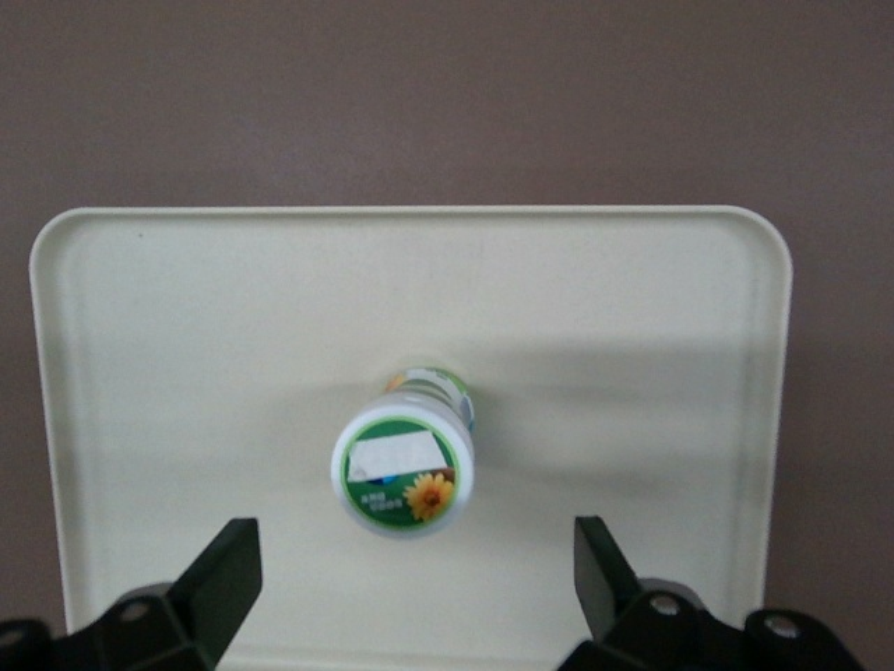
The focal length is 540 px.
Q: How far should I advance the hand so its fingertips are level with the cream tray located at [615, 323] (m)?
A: 0.130 meters
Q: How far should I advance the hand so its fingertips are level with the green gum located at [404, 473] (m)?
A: 0.049 meters
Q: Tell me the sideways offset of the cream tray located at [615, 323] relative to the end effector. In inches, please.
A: 3.6 inches to the right
